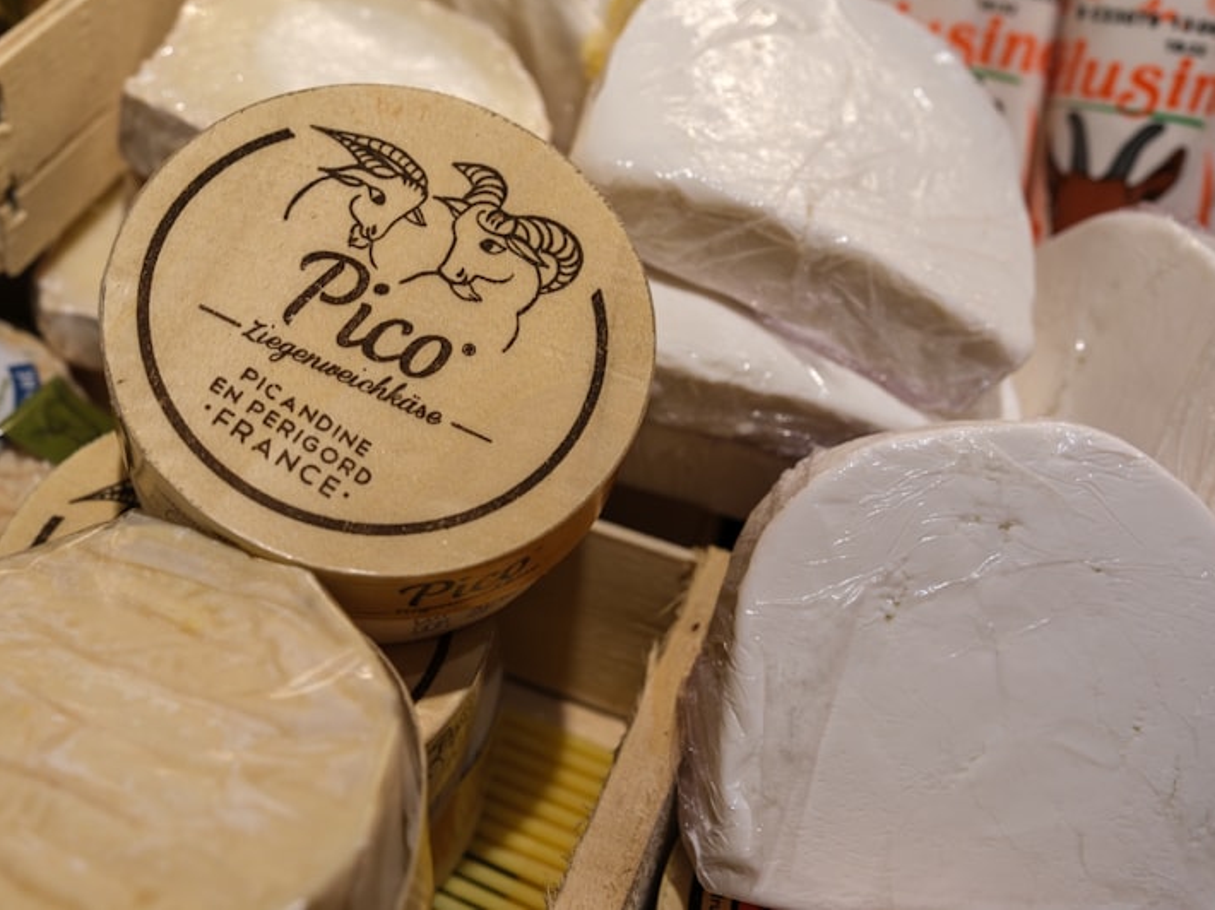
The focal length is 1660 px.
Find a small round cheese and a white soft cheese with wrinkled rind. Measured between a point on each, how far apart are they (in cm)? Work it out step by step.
Small round cheese: pixel (379, 348), depth ~ 24.2 cm
White soft cheese with wrinkled rind: pixel (818, 173), depth ~ 28.7 cm
Offset in the image plane ~ 8.2 cm
Depth offset = 28.7 - 24.2 = 4.5 cm
Straight-line distance = sqrt(offset in the image plane**2 + depth offset**2) = sqrt(8.2**2 + 4.5**2) = 9.4 cm
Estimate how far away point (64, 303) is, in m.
0.335
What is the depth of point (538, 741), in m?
0.333
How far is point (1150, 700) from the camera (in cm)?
24.6
